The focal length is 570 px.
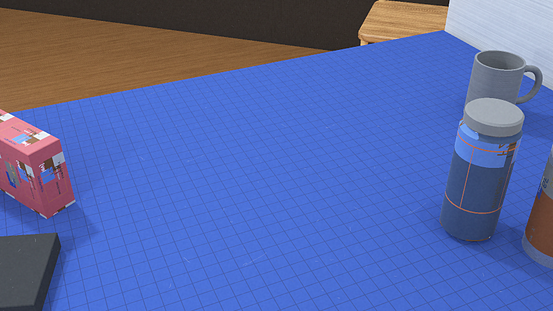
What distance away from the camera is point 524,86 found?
929mm

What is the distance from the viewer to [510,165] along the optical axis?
0.57 metres

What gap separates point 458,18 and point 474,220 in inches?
24.44

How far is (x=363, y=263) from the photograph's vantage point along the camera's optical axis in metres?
0.60

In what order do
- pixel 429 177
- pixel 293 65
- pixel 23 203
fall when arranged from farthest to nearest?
pixel 293 65, pixel 429 177, pixel 23 203

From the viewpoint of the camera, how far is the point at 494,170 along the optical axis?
563 mm

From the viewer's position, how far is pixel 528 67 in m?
0.81

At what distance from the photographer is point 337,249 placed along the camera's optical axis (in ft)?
2.02

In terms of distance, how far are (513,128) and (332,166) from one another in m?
0.26

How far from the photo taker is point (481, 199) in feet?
1.92

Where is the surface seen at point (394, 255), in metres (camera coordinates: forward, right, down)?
(0.607, 0.126, 0.107)

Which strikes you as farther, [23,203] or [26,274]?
[23,203]

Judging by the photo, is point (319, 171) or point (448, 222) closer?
point (448, 222)

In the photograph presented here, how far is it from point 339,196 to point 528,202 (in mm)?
226

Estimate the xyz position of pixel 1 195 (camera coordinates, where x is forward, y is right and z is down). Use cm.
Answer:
(69.4, -33.6, 4.9)

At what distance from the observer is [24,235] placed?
60.3cm

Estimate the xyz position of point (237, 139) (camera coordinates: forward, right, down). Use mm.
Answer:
(798, -54, -22)

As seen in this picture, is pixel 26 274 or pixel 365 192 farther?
pixel 365 192

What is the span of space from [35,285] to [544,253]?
1.674 feet

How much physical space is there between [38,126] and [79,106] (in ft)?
0.24

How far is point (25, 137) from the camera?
0.63 m

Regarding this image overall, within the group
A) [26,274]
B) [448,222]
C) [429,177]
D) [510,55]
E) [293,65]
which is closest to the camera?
[26,274]

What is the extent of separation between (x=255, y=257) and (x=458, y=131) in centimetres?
24.7
